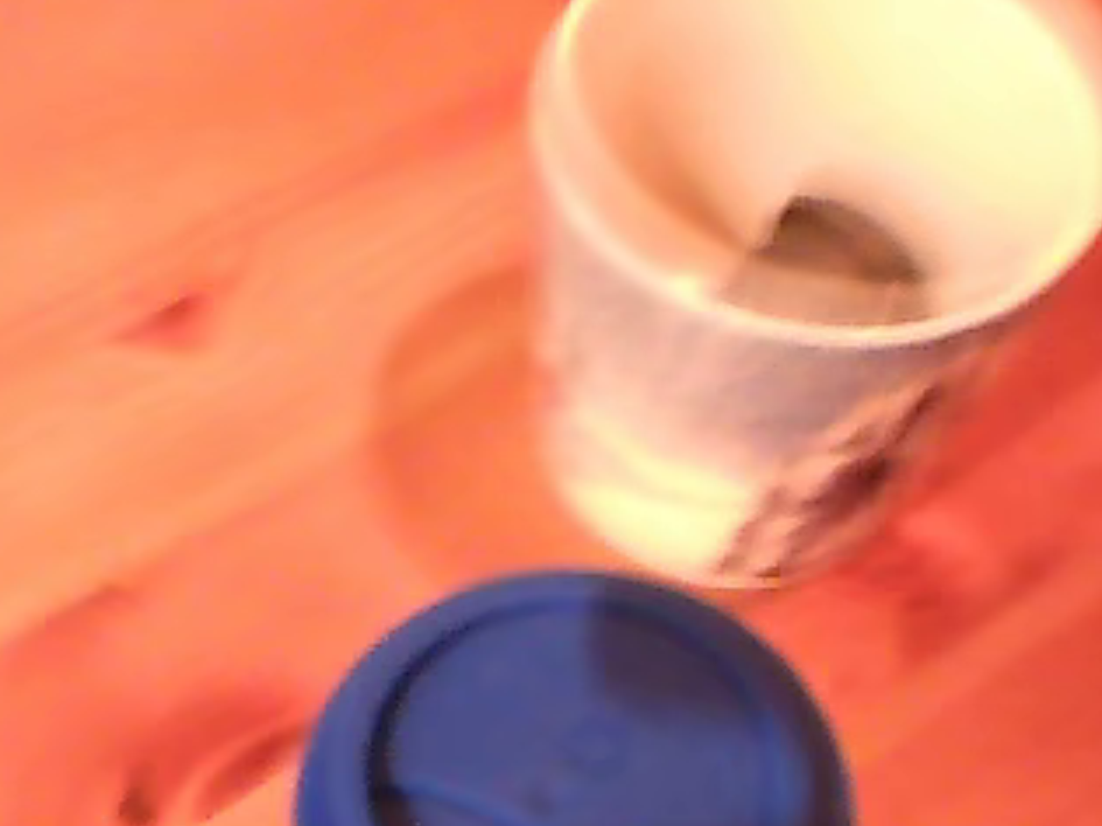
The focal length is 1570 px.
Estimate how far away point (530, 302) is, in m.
0.31
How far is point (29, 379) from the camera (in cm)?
29.2
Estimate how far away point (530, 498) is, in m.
0.29
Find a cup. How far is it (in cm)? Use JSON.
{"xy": [792, 50], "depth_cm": 26.5}
